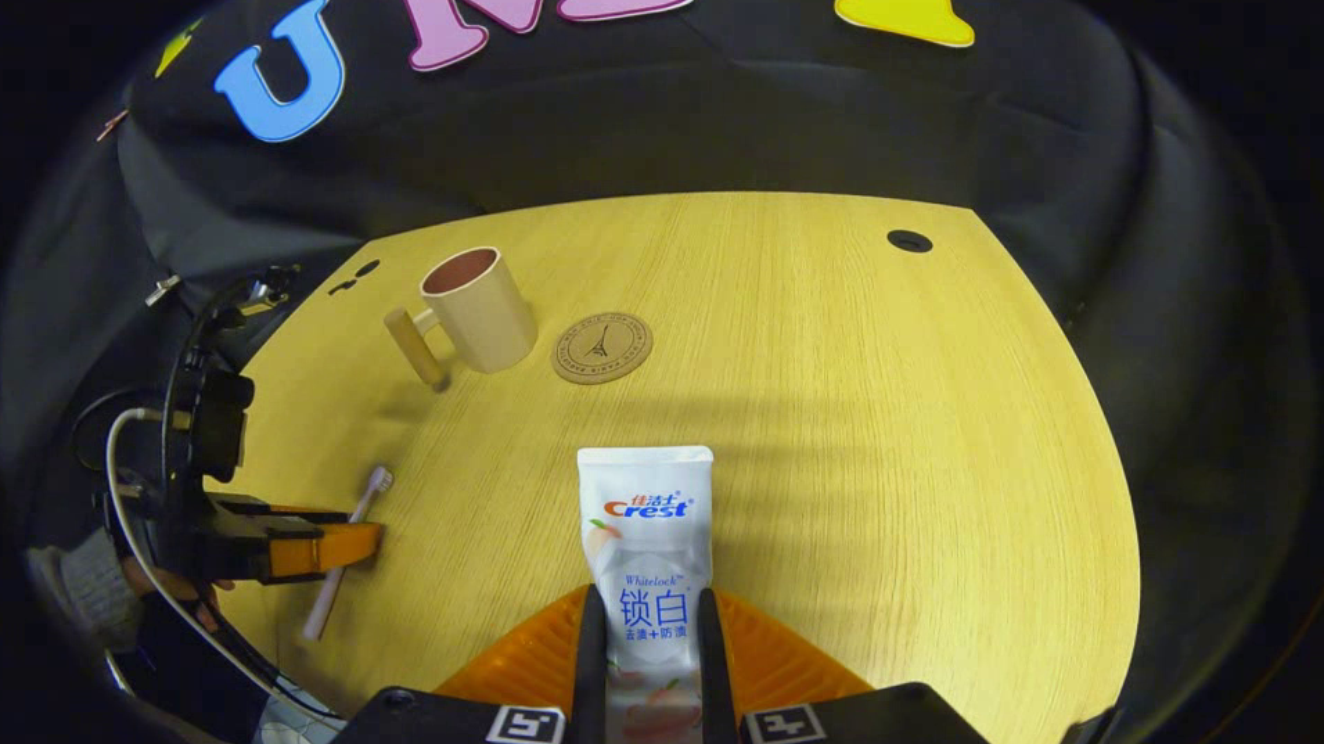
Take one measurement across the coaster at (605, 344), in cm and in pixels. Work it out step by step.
Actual span ≈ 9.4 cm
Edge pixels: (553, 364), (650, 331)
Span in the image = √((650 − 553)² + (364 − 331)²) = 102 px
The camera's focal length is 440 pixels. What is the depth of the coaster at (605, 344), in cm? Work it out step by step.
Distance = focal length × actual span / span in the image = 440 × 9.4 / 102 = 40.5 cm
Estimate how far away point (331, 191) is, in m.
0.545
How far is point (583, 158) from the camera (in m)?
0.536
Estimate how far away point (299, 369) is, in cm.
50.4
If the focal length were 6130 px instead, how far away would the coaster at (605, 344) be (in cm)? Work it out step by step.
Distance = focal length × actual span / span in the image = 6130 × 9.4 / 102 = 564.9 cm
